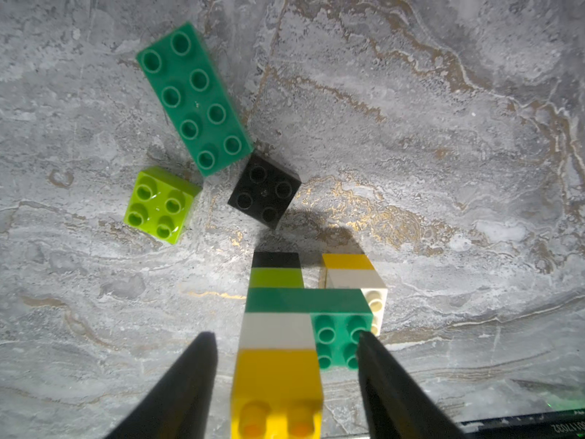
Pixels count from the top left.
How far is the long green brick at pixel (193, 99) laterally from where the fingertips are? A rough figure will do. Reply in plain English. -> Laterally, the long green brick at pixel (193, 99) lies away from the gripper tips by 47 mm to the left.
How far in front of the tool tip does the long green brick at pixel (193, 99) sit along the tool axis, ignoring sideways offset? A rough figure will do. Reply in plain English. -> The approach-axis offset between the TCP and the long green brick at pixel (193, 99) is 72 mm.
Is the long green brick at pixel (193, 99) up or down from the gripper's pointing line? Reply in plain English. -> For pointing at the long green brick at pixel (193, 99), the required vertical shift in the gripper's frame is up.
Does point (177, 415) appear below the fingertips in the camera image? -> Yes.
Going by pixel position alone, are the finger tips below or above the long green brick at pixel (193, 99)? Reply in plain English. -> In the picture, the finger tips are below the long green brick at pixel (193, 99).
